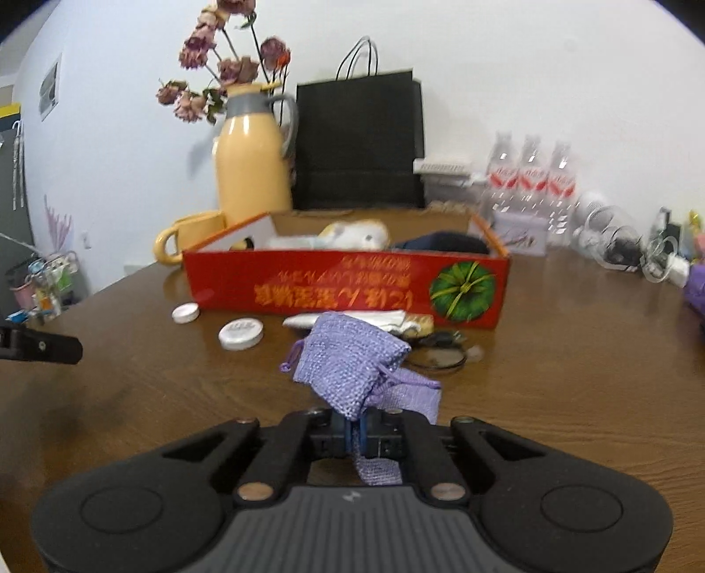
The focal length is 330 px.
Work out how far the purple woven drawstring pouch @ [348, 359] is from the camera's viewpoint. About 128 mm.
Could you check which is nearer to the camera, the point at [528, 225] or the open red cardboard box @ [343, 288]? The open red cardboard box @ [343, 288].
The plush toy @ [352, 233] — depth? About 371 mm.
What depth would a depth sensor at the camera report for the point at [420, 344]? About 265 mm.
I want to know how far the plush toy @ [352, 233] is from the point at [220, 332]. About 184 mm.
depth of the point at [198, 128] About 757 mm.
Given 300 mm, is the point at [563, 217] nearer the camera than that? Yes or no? No.
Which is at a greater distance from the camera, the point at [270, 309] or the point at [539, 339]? The point at [270, 309].
